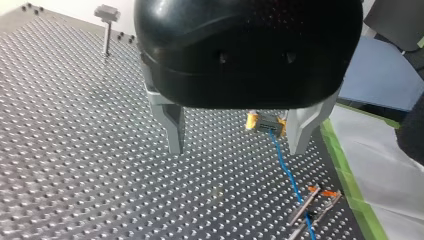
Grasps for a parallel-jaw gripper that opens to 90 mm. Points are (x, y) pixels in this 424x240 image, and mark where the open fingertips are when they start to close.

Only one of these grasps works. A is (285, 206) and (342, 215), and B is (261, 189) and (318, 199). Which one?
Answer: A

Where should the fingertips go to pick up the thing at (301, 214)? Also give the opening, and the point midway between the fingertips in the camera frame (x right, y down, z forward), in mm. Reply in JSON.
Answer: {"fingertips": [[287, 201], [338, 214]], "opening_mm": 59, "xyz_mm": [102, 82, 319]}

